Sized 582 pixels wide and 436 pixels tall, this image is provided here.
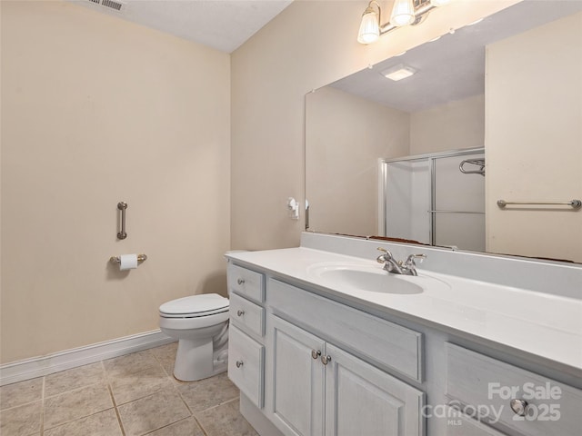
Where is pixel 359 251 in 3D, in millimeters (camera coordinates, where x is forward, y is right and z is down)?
(1617, 354, 171)

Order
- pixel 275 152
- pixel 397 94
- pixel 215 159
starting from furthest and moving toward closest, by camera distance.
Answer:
pixel 215 159, pixel 275 152, pixel 397 94

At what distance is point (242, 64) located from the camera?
2621 mm

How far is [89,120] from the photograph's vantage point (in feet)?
7.11

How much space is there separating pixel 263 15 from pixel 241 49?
465 mm

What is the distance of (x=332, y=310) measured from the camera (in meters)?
1.02

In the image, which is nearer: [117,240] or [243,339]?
[243,339]

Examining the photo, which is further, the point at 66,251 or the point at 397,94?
the point at 66,251

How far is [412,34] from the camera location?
1404 millimetres

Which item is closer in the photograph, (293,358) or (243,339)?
(293,358)

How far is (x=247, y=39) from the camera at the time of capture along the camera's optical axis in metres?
2.53

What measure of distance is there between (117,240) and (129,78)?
3.94 feet

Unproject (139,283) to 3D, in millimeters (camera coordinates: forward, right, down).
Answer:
(2406, -1162, 506)

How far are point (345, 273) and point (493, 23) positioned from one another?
1.11 m

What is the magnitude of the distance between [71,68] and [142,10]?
624 millimetres

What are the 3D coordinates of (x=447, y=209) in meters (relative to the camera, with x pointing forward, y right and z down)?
(1.30, 0.65, -0.04)

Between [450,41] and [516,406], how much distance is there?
4.20 ft

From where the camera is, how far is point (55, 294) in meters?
2.09

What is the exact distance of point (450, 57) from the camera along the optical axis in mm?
1278

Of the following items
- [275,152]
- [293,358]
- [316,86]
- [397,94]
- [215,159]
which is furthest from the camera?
[215,159]

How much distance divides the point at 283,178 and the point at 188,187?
35.2 inches

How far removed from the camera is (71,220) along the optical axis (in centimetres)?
212

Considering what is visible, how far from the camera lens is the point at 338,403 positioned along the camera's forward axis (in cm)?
100
